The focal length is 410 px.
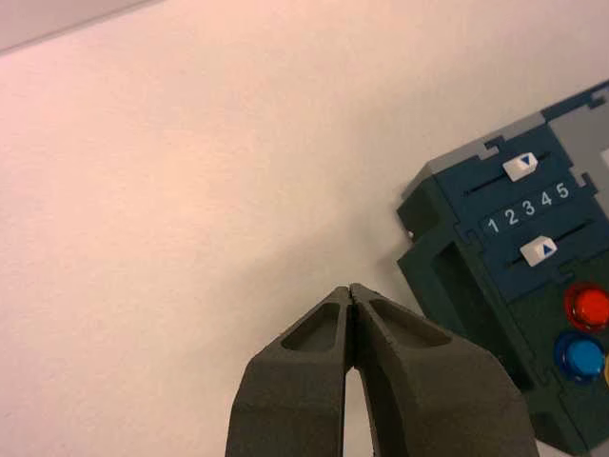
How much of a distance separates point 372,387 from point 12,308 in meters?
0.339

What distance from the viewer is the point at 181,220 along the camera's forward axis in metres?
0.358

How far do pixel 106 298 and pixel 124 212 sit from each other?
73 mm

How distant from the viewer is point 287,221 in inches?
14.19

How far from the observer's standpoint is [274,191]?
36.6cm

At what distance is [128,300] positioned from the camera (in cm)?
34.2

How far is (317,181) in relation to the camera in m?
0.369

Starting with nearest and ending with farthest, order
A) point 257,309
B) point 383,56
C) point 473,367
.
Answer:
point 473,367 → point 257,309 → point 383,56

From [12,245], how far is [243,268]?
191 mm

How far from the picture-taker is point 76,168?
366 millimetres

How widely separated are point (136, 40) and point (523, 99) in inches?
14.89

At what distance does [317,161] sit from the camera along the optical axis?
37.4 centimetres

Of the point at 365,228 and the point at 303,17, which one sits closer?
the point at 365,228

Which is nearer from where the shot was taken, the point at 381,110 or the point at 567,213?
the point at 567,213

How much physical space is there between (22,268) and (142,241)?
0.098 m

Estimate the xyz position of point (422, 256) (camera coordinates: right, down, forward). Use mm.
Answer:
(78, 18, 269)

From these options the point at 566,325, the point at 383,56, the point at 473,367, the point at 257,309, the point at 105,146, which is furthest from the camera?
the point at 383,56

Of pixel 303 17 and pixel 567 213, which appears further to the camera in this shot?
pixel 303 17

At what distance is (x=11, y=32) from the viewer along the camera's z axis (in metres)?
0.379

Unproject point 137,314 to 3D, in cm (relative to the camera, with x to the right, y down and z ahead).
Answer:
(-13.5, 7.0, 34.0)

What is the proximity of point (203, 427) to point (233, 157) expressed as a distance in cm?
22.5

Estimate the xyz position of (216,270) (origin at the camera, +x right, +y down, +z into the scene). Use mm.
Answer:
(-73, 36, 349)

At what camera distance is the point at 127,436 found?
1.048 ft
